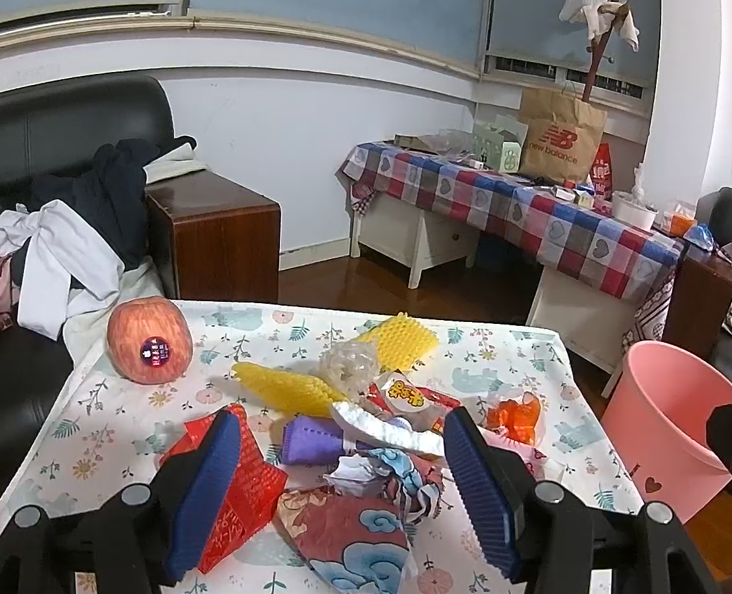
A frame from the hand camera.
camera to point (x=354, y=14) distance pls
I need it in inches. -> Approximately 50.6 inches.
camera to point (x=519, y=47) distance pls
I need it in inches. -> Approximately 65.6 inches.
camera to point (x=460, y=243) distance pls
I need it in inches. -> Approximately 68.9 inches.
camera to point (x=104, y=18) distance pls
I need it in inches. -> Approximately 27.8 inches.
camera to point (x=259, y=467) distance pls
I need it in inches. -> Approximately 8.6 inches.
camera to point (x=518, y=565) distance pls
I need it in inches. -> Approximately 2.4 inches.
